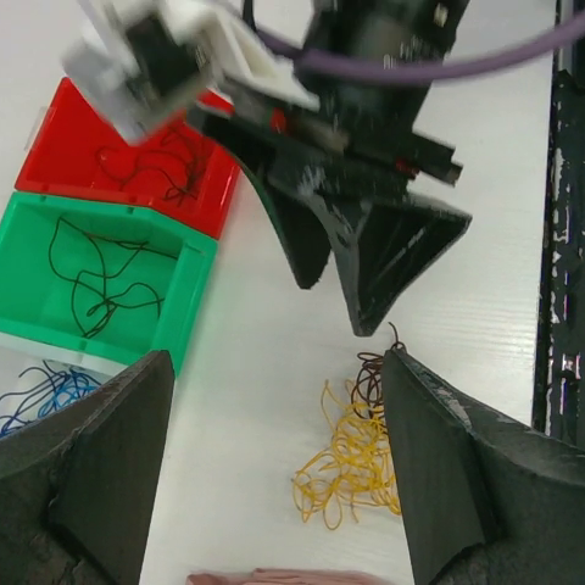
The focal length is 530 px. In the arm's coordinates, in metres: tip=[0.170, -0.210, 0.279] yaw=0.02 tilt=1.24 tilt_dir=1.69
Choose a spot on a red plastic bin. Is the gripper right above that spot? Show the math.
Red plastic bin: pixel (172, 176)
Spot straight below the gripper: (379, 435)
Gap right in the image ≈ -0.180 m
Gap up in the image ≈ 0.249 m
Image right, in the arm's axes = (cos(yaw), sin(yaw)) = (cos(0.02), sin(0.02)) = (1.000, 0.020)
Image up, in the arm's axes = (-sin(yaw), cos(yaw)) = (-0.020, 1.000)
Move = gap right × image right + gap up × image up = -0.180 × (1.000, 0.020) + 0.249 × (-0.020, 1.000) = (-0.185, 0.245) m
Goal = tip + move = (0.170, -0.210) + (-0.185, 0.245) = (-0.015, 0.035) m
Length of the move = √((-0.185)² + 0.245²) = 0.307 m
Lined up (within 0.02 m)? 0.307 ≥ 0.02, so no
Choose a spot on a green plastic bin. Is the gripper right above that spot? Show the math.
Green plastic bin: pixel (93, 277)
Spot straight below the gripper: (379, 435)
Gap right in the image ≈ -0.257 m
Gap up in the image ≈ 0.152 m
Image right, in the arm's axes = (cos(yaw), sin(yaw)) = (cos(0.02), sin(0.02)) = (1.000, 0.020)
Image up, in the arm's axes = (-sin(yaw), cos(yaw)) = (-0.020, 1.000)
Move = gap right × image right + gap up × image up = -0.257 × (1.000, 0.020) + 0.152 × (-0.020, 1.000) = (-0.260, 0.147) m
Goal = tip + move = (0.170, -0.210) + (-0.260, 0.147) = (-0.090, -0.063) m
Length of the move = √((-0.260)² + 0.147²) = 0.299 m
Lined up (within 0.02 m)? 0.299 ≥ 0.02, so no
